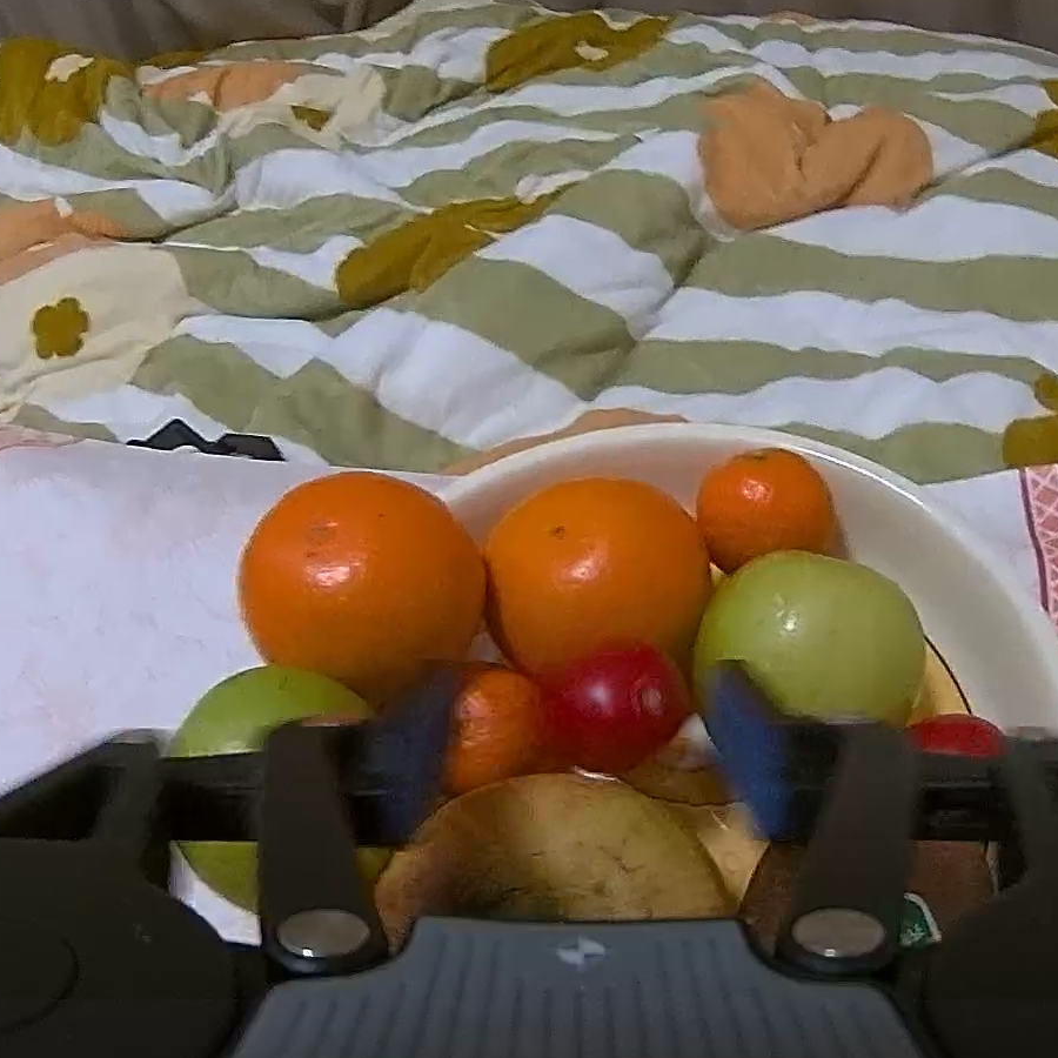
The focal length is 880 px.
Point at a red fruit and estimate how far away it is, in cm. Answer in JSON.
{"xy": [614, 708], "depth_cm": 19.4}
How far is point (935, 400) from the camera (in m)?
0.477
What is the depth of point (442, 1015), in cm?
5.0
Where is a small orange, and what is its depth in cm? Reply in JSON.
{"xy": [502, 731], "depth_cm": 19.7}
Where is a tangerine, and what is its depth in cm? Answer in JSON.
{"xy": [763, 502], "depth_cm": 22.1}
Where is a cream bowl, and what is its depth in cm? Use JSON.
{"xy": [978, 573], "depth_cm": 21.0}
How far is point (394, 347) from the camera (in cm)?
58.7
